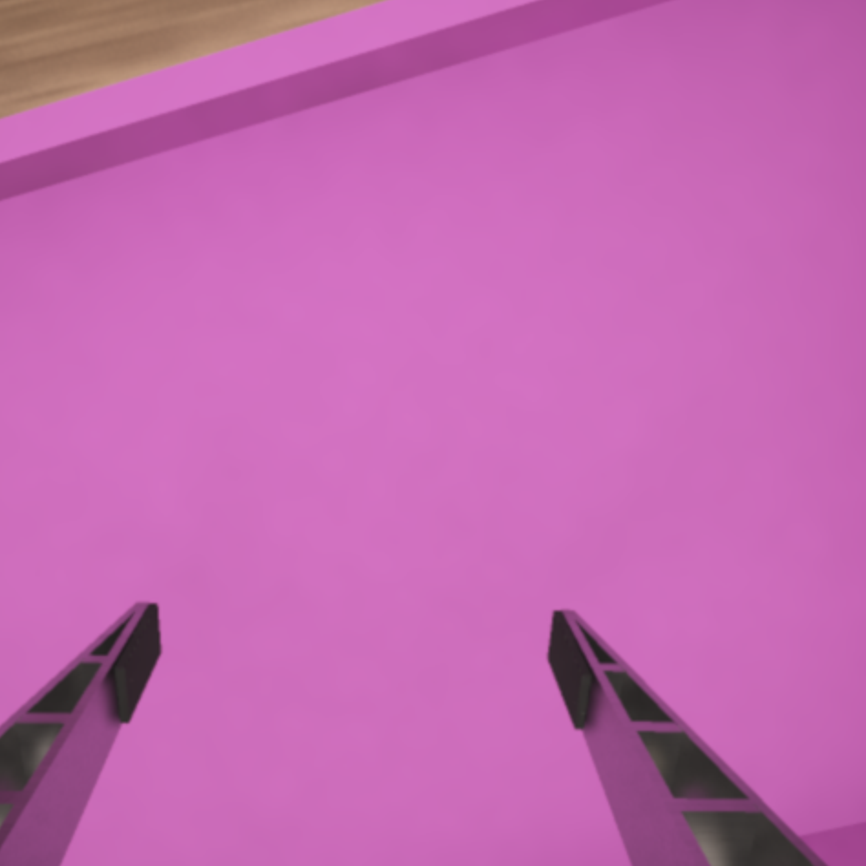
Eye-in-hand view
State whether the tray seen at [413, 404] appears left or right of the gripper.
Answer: Right for the tray seen at [413, 404].
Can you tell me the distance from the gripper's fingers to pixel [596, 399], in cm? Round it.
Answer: roughly 8 centimeters
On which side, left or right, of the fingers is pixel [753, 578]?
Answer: That's right.
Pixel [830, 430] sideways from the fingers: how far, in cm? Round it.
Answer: It's 12 centimeters to the right.
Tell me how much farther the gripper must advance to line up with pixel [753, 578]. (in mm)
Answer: Close to 13 millimeters.
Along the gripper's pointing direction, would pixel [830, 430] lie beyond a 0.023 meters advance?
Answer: no
